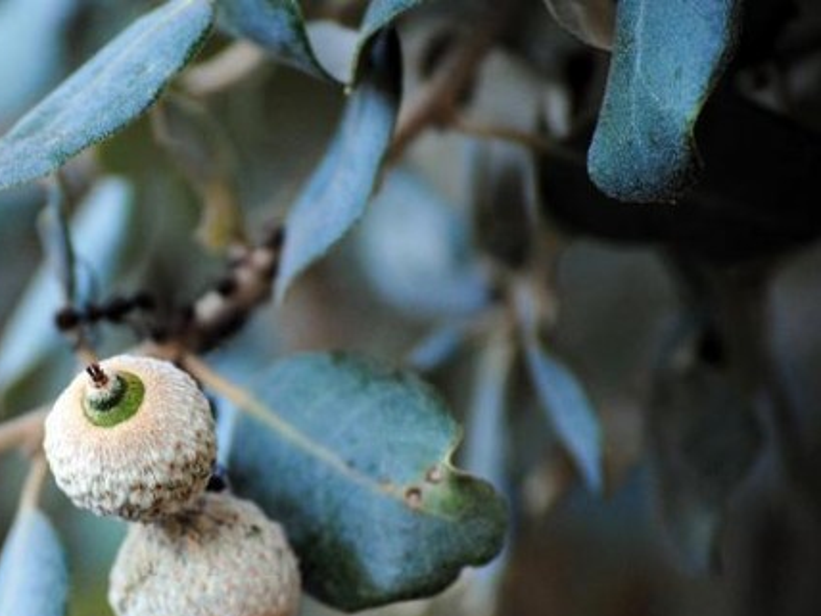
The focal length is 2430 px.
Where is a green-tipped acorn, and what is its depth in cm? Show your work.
Position in the image: (131, 440)
Endpoints: (46, 428), (213, 450)
Size in pixels = √((213 - 46)² + (450 - 428)²) = 168 px
True size ≈ 1.1 cm
Depth = focal length · true size / size in pixels = 2430 · 1.1 / 168 = 15.9 cm
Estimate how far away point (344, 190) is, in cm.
17.6
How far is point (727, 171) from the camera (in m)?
0.19
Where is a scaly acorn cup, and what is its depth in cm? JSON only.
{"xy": [208, 592], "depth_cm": 16.5}
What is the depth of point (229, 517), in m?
0.17
